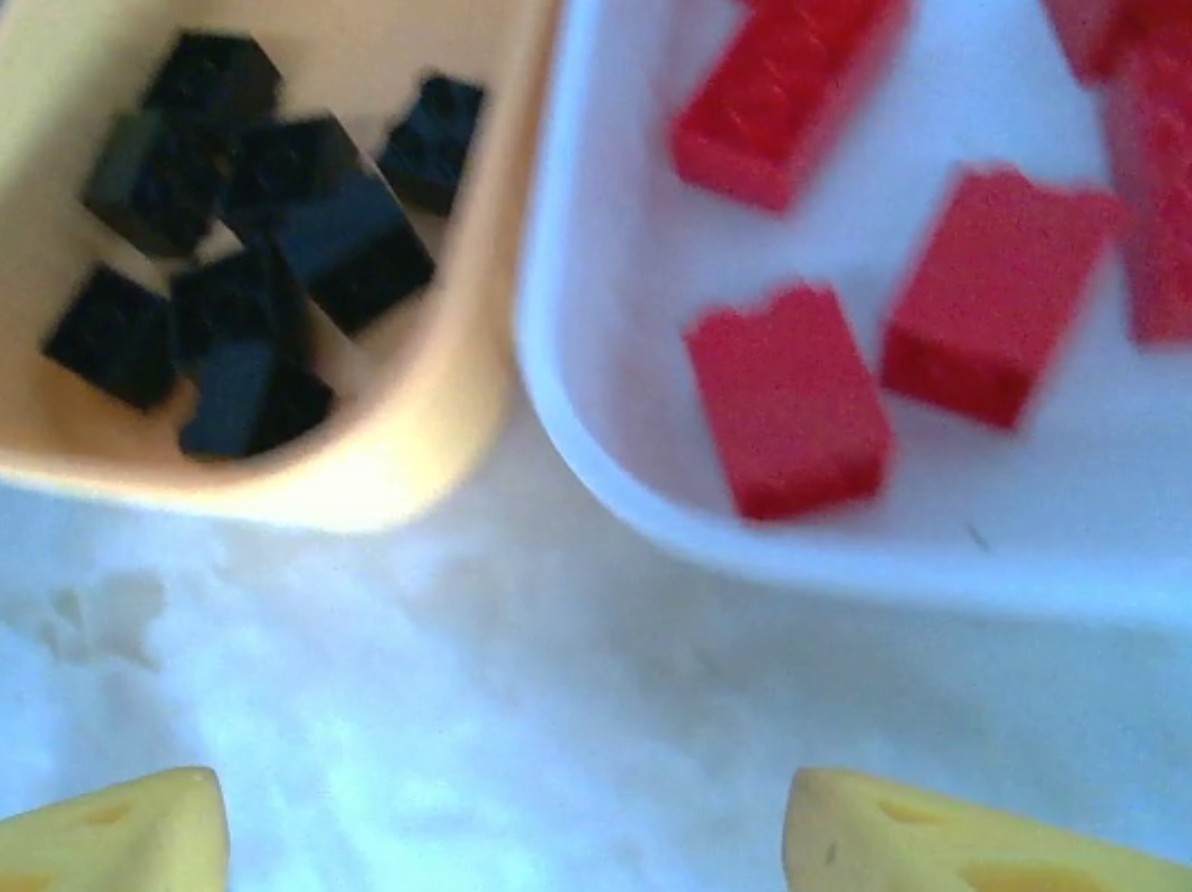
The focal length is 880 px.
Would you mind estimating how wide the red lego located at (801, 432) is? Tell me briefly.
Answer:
Probably around 3.2 cm.
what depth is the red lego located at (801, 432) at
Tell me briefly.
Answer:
It's about 16.9 cm away.
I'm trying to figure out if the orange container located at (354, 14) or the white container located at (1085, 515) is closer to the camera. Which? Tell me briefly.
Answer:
Closer: the white container
